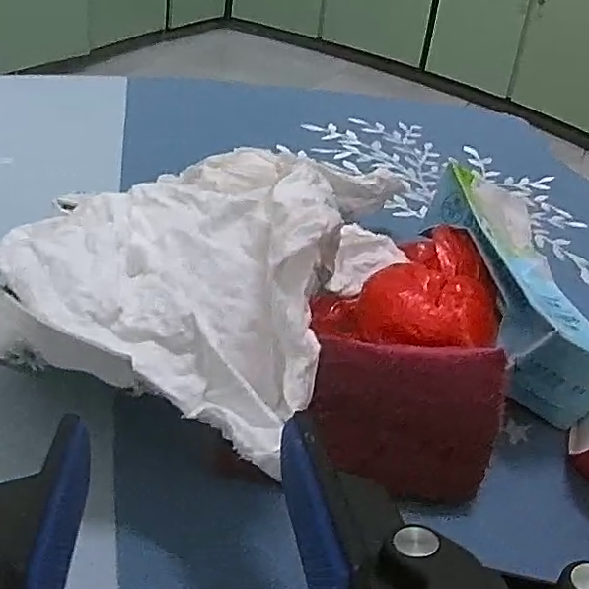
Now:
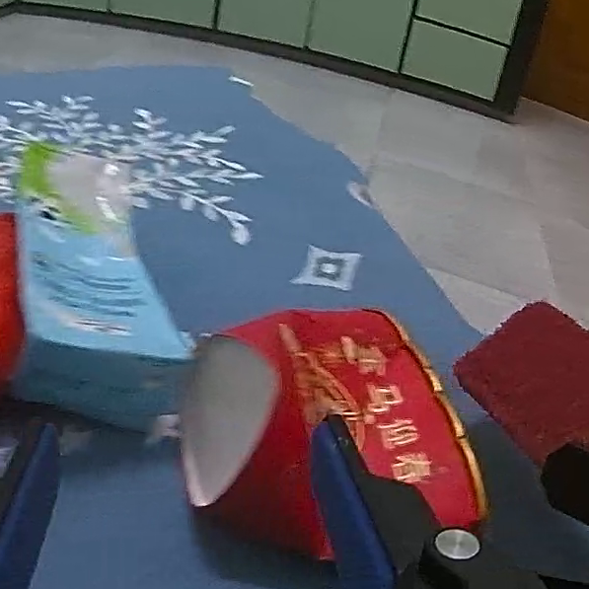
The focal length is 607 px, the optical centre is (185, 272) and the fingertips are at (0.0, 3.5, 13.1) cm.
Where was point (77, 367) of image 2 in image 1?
[569, 366]
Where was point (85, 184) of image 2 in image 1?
[496, 210]
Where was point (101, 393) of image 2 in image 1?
[566, 391]
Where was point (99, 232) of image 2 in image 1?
[520, 255]
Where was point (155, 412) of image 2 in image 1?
[585, 414]
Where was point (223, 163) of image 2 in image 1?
[553, 209]
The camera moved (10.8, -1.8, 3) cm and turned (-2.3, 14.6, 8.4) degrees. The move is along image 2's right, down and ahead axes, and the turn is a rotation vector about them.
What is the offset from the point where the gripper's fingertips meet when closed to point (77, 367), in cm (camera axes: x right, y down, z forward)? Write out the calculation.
Match in image 1: (569, 366)
Lens distortion: too large to triangulate
Depth by eye ≈ 16.3 cm
Right of the camera = (x - centre x) × depth / focal length = (77 - 185) × 16.3 / 607 = -2.9 cm
Down from the camera = (y - centre y) × depth / focal length = (367 - 272) × 16.3 / 607 = 2.6 cm
Offset = (right, down, depth) - fingertips = (-2.9, 2.6, 16.3) - (0.0, 3.5, 13.1) = (-2.9, -0.9, 3.2) cm
Between the fingers? no
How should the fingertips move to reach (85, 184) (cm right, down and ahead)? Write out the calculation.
Match in image 1: (496, 210)
Lens distortion: too large to triangulate
Depth by eye ≈ 23.6 cm
Right of the camera = (x - centre x) × depth / focal length = (85 - 185) × 23.6 / 607 = -3.9 cm
Down from the camera = (y - centre y) × depth / focal length = (184 - 272) × 23.6 / 607 = -3.4 cm
Offset = (right, down, depth) - fingertips = (-3.9, -3.4, 23.6) - (0.0, 3.5, 13.1) = (-3.9, -6.9, 10.5) cm
Between the fingers? no
